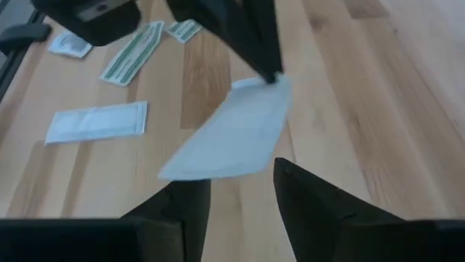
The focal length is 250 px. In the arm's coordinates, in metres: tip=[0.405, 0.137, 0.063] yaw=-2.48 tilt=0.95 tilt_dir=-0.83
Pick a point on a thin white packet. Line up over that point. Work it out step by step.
Thin white packet: pixel (233, 146)
Where the gripper would land: (245, 166)
Error right in the picture: about -0.005 m
Error up in the picture: about 0.004 m
Picture right, in the arm's axes = (cos(yaw), sin(yaw)) = (cos(-2.48), sin(-2.48)) = (-0.789, -0.614)
Picture up, in the arm's axes = (-sin(yaw), cos(yaw)) = (0.614, -0.789)
Move = error right * picture right + error up * picture up = -0.005 * (-0.789, -0.614) + 0.004 * (0.614, -0.789) = (0.006, 0.000) m
New position = tip + move = (0.405, 0.137) + (0.006, 0.000) = (0.411, 0.137) m
Length of the move = sqrt(0.006^2 + 0.000^2) = 0.006 m
Lined up before moving (within 0.02 m)? 0.006 < 0.02, so yes
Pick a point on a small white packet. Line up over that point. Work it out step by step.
Small white packet: pixel (115, 120)
Where the gripper would land: (245, 166)
Error right in the picture: about -0.114 m
Error up in the picture: about 0.080 m
Picture right, in the arm's axes = (cos(yaw), sin(yaw)) = (cos(-2.48), sin(-2.48)) = (-0.789, -0.614)
Picture up, in the arm's axes = (-sin(yaw), cos(yaw)) = (0.614, -0.789)
Move = error right * picture right + error up * picture up = -0.114 * (-0.789, -0.614) + 0.080 * (0.614, -0.789) = (0.139, 0.007) m
New position = tip + move = (0.405, 0.137) + (0.139, 0.007) = (0.544, 0.144) m
Length of the move = sqrt(0.139^2 + 0.007^2) = 0.139 m
Lined up before moving (within 0.02 m)? 0.139 >= 0.02, so no
